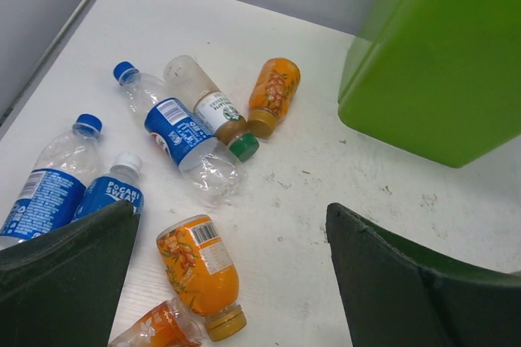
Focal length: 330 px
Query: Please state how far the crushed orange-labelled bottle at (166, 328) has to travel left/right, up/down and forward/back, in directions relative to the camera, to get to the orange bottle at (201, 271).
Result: 0.9 in to the right, 1.3 in up and 1.8 in forward
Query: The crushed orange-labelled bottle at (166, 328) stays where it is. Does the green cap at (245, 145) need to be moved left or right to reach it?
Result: Left
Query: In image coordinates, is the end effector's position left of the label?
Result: Nope
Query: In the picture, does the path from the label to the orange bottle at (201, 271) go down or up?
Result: Down
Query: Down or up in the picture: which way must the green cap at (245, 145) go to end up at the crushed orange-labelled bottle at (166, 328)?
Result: Down
